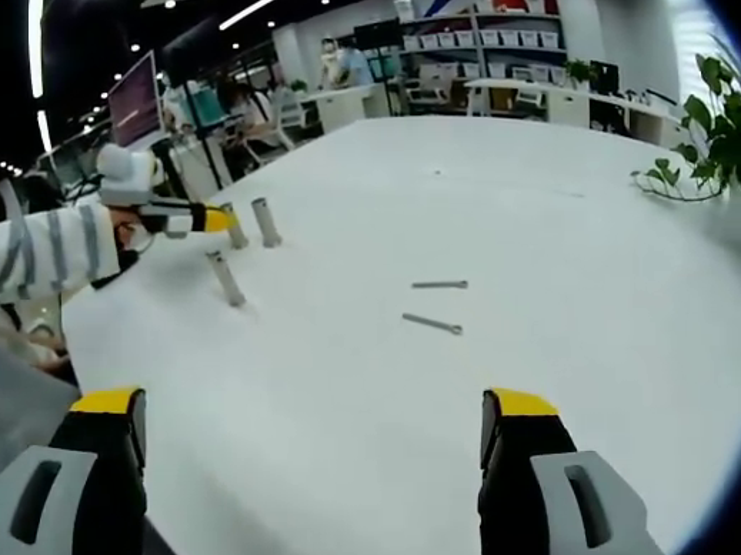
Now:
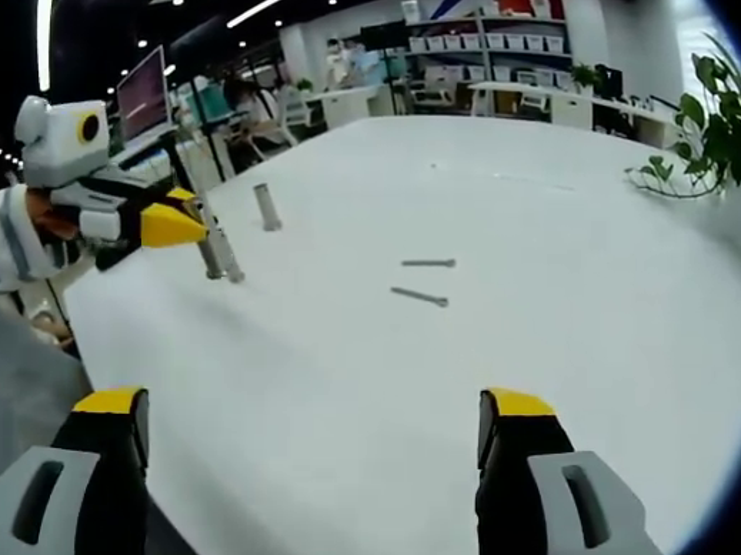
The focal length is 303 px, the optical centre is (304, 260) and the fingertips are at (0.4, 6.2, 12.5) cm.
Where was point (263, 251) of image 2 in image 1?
[264, 270]
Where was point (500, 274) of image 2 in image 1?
[513, 294]
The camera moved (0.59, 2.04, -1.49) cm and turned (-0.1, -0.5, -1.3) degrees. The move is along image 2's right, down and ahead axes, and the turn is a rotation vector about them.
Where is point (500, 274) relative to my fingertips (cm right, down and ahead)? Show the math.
In image 1: (513, 294)
Lens distortion: too large to triangulate
Depth ~ 23.7 cm
Right of the camera ~ 18.0 cm
Down from the camera ~ 1.3 cm
Offset = (right, down, depth) - fingertips = (18.0, 1.3, 23.7) - (0.4, 6.2, 12.5) = (17.6, -4.9, 11.2) cm
Is that point where the fingertips would close? no
